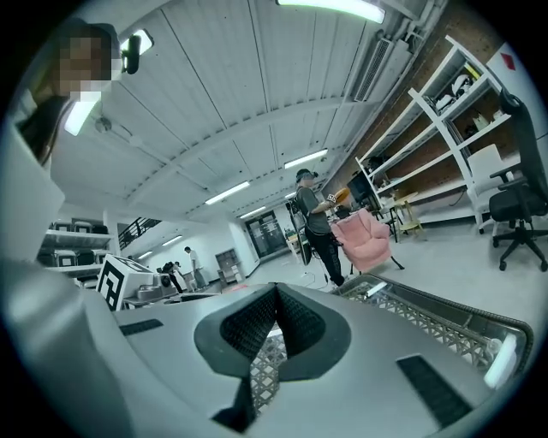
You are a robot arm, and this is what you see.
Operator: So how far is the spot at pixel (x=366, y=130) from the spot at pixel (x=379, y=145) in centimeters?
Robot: 104cm
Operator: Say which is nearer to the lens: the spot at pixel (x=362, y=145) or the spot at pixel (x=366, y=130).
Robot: the spot at pixel (x=366, y=130)
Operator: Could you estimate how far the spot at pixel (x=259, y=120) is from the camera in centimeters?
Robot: 182cm
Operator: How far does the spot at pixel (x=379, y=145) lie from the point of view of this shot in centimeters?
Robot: 207cm
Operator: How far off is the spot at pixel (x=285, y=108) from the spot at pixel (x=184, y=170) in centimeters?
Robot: 231cm
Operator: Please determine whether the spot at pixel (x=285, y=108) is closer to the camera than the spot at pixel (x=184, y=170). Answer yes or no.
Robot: yes
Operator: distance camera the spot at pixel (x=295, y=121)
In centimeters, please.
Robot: 225cm
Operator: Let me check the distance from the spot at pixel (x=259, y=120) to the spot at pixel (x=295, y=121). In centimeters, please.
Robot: 87cm
